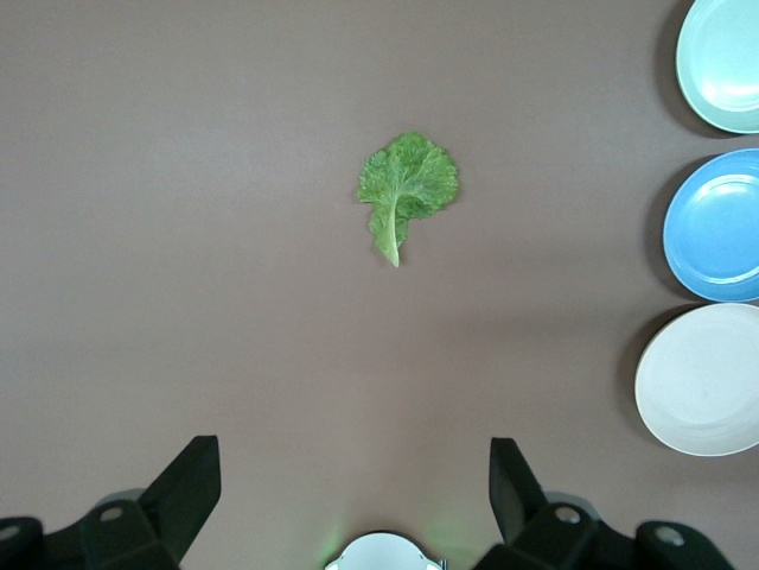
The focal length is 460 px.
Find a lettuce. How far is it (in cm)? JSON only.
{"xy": [407, 181], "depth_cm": 60.5}
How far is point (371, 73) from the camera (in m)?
0.593
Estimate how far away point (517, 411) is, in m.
0.680
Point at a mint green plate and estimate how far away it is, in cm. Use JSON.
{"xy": [718, 44], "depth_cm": 56.2}
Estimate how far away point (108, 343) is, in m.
0.685
